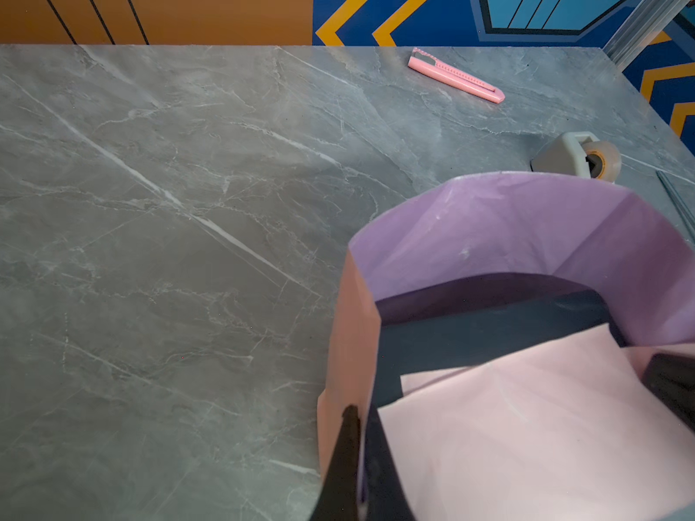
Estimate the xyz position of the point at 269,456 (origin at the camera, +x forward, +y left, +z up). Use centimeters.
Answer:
(20.7, 5.3, -12.6)

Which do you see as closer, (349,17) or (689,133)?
(349,17)

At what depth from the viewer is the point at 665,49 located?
0.480 metres

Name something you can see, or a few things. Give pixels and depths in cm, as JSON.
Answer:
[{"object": "gift box", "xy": [475, 344], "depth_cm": 11.6}]

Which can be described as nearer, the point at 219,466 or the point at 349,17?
the point at 219,466

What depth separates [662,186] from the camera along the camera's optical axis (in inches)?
15.02

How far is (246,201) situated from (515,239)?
0.232 m

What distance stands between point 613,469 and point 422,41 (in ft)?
1.705

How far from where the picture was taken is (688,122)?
46.9cm

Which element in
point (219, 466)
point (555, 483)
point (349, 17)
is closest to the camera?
point (555, 483)

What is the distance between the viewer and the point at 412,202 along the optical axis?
0.110m

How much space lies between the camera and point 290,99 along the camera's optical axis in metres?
0.345

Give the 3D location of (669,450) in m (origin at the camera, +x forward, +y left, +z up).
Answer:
(0.101, -0.117, -0.065)

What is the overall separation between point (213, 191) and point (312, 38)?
26.9 cm

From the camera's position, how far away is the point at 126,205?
265 mm

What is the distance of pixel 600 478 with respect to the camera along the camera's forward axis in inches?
3.84

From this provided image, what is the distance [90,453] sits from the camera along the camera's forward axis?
7.71 inches

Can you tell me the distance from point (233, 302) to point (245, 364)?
0.158 ft
